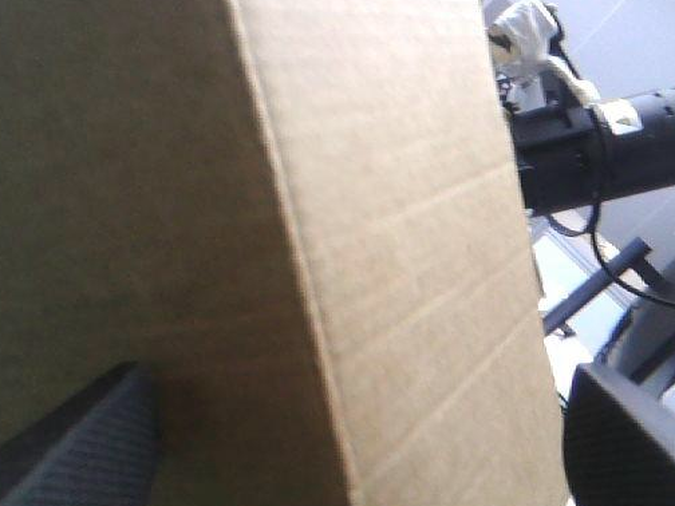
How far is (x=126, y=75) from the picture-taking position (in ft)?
0.35

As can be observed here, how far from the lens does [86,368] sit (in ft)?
0.41

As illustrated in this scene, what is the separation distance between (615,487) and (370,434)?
0.04 m

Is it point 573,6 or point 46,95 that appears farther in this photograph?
point 573,6

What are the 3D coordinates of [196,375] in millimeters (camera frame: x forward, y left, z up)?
(116, 24, -21)

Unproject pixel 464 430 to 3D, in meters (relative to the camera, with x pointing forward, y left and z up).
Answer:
(0.150, -0.029, -0.040)

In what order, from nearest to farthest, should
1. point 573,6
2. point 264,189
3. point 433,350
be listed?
point 264,189 → point 433,350 → point 573,6

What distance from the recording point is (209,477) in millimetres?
120

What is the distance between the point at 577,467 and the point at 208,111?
85 mm

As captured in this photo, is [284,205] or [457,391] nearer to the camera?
[284,205]

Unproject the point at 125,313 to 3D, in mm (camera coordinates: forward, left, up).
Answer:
(118, 37, -11)

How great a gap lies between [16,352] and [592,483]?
106mm

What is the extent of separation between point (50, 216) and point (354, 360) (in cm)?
5.9

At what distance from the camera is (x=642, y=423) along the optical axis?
0.09m

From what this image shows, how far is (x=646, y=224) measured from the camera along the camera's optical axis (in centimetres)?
209.1

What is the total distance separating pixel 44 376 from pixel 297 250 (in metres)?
0.06

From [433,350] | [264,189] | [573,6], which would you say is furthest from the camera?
[573,6]

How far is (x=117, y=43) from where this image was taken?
107 millimetres

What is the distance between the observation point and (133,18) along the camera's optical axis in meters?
0.10

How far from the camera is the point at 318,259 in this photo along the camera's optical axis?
11.0cm

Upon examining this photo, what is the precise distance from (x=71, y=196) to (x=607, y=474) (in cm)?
9.9

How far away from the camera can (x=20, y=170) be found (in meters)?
0.12

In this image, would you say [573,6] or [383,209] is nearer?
[383,209]
